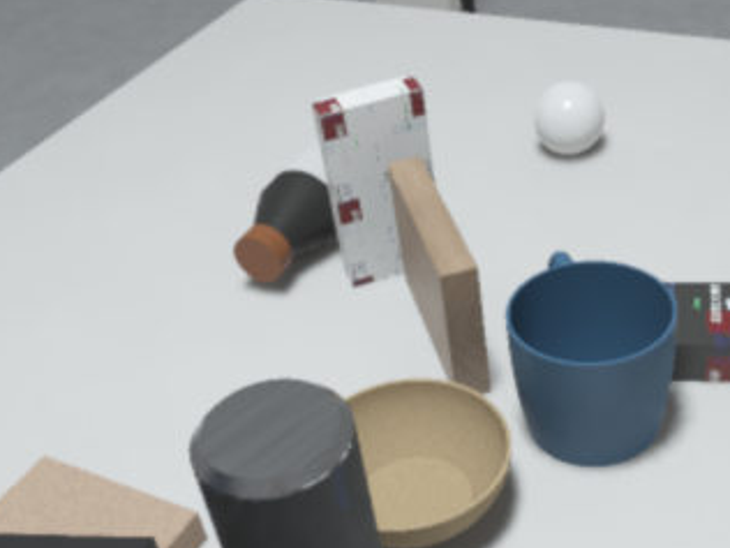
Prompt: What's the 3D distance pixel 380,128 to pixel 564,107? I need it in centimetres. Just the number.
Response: 16

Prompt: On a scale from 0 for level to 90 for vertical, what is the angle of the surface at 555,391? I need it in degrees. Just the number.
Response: 88

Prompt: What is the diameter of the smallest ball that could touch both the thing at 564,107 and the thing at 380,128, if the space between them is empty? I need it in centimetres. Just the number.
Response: 11

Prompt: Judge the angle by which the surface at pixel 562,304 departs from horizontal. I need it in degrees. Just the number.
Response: 87

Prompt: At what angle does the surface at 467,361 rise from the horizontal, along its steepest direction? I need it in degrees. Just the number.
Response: 90

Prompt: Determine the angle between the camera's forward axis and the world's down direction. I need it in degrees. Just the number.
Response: 55

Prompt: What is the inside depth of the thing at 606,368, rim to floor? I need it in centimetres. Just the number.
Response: 6

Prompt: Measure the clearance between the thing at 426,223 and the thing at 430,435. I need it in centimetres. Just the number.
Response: 2

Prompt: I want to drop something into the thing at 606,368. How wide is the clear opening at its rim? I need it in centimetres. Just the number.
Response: 7

